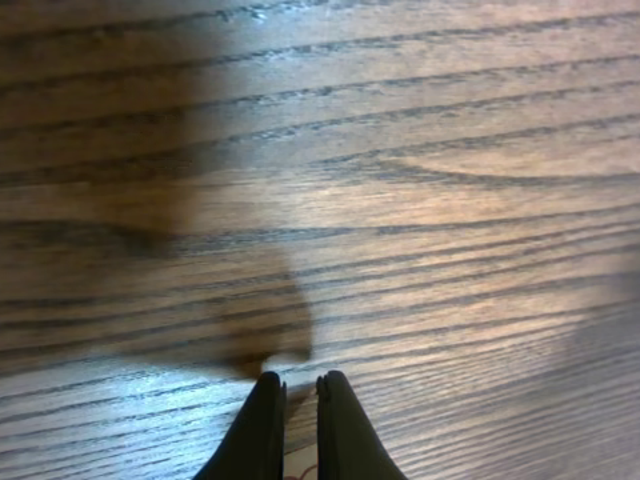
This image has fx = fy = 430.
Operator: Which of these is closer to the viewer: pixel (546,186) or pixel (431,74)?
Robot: Pixel (431,74).
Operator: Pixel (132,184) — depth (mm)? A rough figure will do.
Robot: About 75 millimeters.
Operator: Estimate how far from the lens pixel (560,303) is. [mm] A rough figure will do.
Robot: About 130 millimeters.
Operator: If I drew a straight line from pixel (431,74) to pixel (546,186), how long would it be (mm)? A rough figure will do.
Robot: About 45 millimeters.
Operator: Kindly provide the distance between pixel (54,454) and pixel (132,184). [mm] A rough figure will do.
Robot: About 63 millimeters.
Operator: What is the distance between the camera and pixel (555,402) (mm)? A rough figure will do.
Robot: About 151 millimeters.
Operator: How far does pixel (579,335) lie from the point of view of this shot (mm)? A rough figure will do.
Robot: About 140 millimeters.
